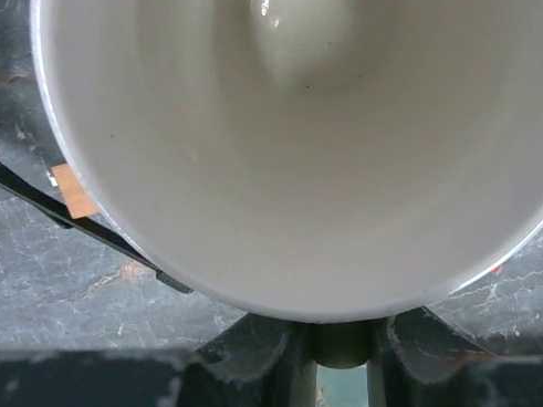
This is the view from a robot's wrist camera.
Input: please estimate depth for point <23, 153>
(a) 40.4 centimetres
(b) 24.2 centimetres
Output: b
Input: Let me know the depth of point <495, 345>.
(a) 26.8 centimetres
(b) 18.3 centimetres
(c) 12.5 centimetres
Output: a
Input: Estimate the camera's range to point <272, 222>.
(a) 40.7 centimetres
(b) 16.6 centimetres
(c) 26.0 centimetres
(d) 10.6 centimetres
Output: d
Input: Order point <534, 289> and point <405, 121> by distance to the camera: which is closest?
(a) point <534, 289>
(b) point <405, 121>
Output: b
